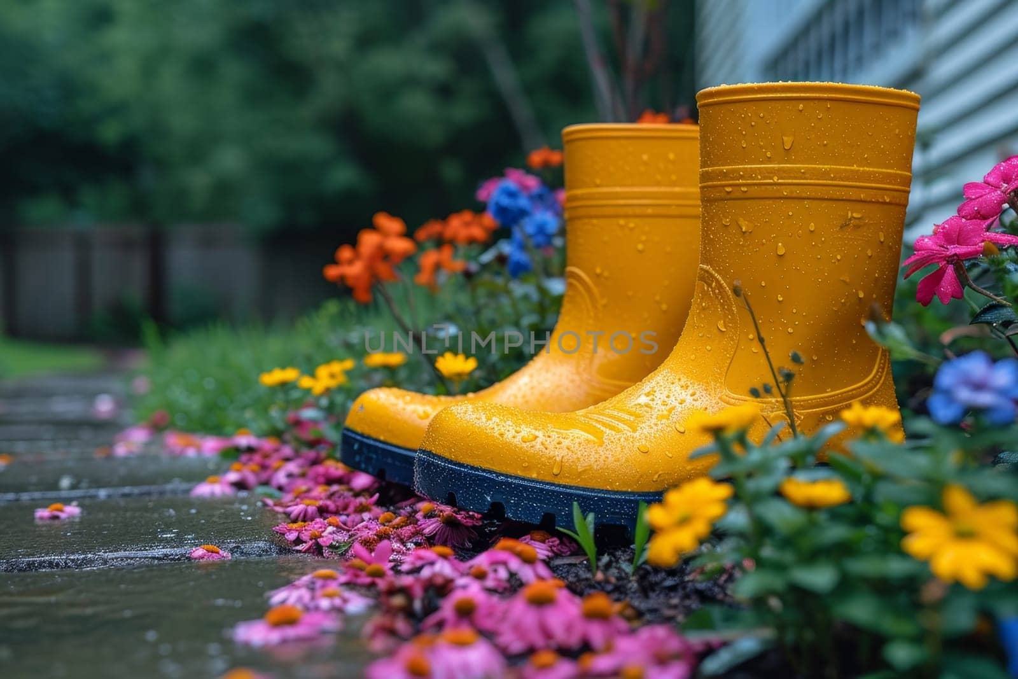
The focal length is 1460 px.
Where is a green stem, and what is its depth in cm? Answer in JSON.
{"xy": [772, 368], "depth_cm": 82.1}
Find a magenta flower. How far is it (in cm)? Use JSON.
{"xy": [285, 626], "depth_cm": 70.5}
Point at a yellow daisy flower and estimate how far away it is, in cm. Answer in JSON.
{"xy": [684, 519], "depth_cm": 66.4}
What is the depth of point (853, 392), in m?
0.89
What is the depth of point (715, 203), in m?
0.90
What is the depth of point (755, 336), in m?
0.89
